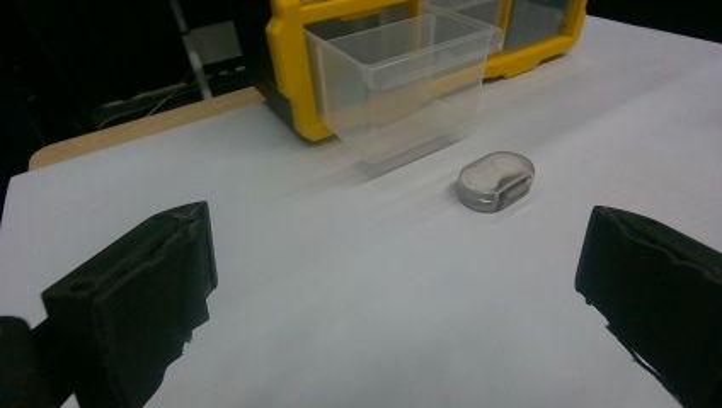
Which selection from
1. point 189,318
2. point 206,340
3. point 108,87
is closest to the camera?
point 189,318

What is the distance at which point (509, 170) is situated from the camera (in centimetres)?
28.4

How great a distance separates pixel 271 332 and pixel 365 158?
0.146 metres

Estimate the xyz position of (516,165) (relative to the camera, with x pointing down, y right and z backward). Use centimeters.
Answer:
(-3.0, 12.1, -28.8)

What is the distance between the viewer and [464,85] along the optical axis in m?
0.297

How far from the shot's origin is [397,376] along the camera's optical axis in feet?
0.631

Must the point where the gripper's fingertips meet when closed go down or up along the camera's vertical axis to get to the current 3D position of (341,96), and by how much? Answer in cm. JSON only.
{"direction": "up", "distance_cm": 9.0}

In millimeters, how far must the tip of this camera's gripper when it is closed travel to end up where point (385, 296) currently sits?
126

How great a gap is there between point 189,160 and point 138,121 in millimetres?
179

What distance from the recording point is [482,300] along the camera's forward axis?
22.2 centimetres

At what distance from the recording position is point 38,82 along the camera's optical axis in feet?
4.405

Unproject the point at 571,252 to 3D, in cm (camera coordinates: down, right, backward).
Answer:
(3.2, 14.0, -24.4)

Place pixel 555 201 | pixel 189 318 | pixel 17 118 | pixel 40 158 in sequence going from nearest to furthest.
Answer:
pixel 189 318
pixel 555 201
pixel 40 158
pixel 17 118

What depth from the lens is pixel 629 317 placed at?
7.5 cm

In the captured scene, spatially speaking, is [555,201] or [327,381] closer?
[327,381]

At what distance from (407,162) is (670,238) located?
26.6 cm

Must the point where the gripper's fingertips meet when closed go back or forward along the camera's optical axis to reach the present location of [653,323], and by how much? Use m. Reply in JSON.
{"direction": "back", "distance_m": 0.044}

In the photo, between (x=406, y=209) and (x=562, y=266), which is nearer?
(x=562, y=266)

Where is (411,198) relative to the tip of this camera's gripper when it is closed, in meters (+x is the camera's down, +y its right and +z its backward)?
(-0.013, 0.030, -0.181)

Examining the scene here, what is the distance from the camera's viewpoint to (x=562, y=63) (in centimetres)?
46.5

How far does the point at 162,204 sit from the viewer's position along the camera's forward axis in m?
0.308

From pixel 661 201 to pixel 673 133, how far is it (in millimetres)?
110

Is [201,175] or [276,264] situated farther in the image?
[201,175]

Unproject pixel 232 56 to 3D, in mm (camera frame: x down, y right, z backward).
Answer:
(-691, -602, -1722)

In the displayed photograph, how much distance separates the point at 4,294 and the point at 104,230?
70 mm

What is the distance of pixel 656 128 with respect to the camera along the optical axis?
13.63 inches

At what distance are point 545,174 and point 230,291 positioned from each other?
26.1 centimetres
